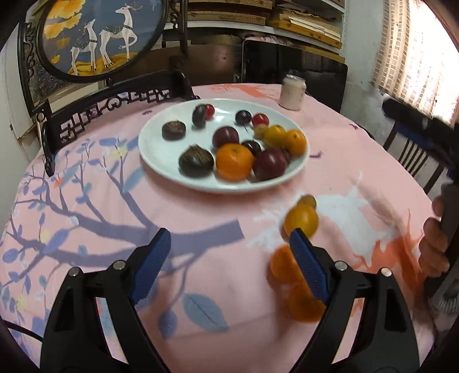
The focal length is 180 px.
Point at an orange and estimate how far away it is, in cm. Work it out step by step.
Position in the image: (233, 158)
Edge pixels: (215, 162), (252, 162)
Size in pixels = 252 - 215 = 37 px
Real size ≈ 4.1 cm
Distance = focal length · real size / size in pixels = 180 · 4.1 / 37 = 19.9 cm
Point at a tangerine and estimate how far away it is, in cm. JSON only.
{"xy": [286, 271], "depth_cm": 12.3}
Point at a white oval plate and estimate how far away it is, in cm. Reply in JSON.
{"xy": [161, 154], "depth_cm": 23.5}
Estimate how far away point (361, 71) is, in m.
0.96
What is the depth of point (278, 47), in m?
0.85
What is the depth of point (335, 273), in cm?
6.7
